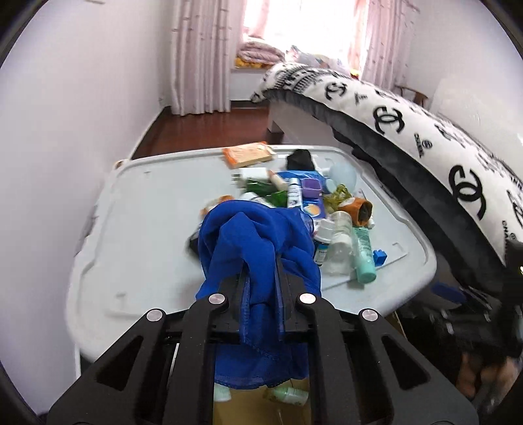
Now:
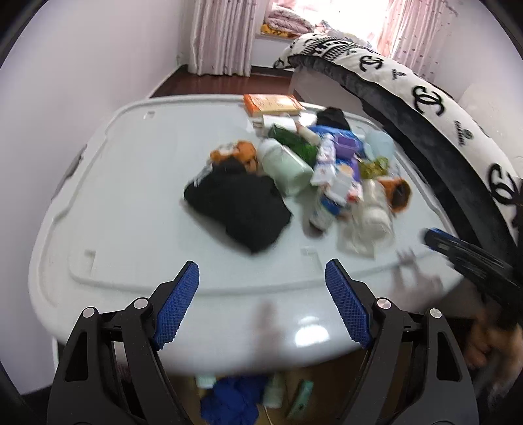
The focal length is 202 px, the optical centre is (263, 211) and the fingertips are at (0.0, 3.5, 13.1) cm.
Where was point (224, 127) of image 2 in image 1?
[209, 182]
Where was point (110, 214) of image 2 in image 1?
[132, 265]
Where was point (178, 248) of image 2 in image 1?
[189, 288]
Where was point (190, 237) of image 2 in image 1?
[197, 280]
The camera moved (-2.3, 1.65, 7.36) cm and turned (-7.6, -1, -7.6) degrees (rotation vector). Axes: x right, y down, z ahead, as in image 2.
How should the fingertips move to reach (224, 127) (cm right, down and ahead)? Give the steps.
Match in image 1: (209, 182)
Lens distortion: too large to triangulate
Estimated depth ≈ 30.7 cm
Right of the camera ≈ -6.4 cm
Down from the camera ≈ -13.8 cm
From the fingertips = (right, down, depth) − fingertips = (-6.4, -13.8, 30.7) − (0.0, 3.5, 13.1) = (-6.4, -17.3, 17.6) cm
Is that point where the fingertips would close? no
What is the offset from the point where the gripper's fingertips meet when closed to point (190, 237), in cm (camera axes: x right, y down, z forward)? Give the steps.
Match in image 1: (197, 280)
Lens distortion: small
Corrected for the turn = (197, 280) rotated by (7.6, 1, 7.6) degrees = (196, 242)
Disparity in x = 196 − 190 = 6 px, too small to triangulate
Estimated depth ≈ 18.4 cm
Right of the camera ≈ -7.0 cm
Down from the camera ≈ 2.5 cm
From the fingertips = (right, down, depth) − fingertips = (-7.0, 2.5, 18.4) − (0.0, 3.5, 13.1) = (-7.0, -1.0, 5.3) cm
Is that point where the fingertips would close? no
